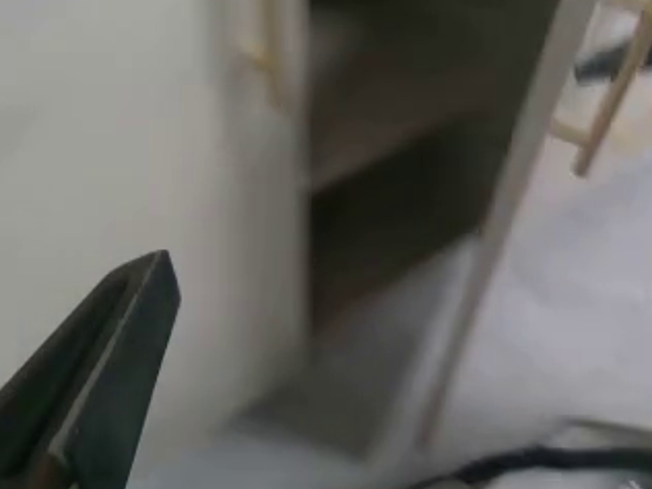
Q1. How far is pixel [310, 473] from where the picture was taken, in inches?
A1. 33 inches

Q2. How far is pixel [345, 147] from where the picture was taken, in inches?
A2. 24 inches

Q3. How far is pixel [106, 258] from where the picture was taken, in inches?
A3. 21 inches

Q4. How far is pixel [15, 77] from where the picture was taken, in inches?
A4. 15 inches

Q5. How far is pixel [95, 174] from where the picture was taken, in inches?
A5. 18 inches

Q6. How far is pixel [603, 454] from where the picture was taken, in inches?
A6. 24 inches

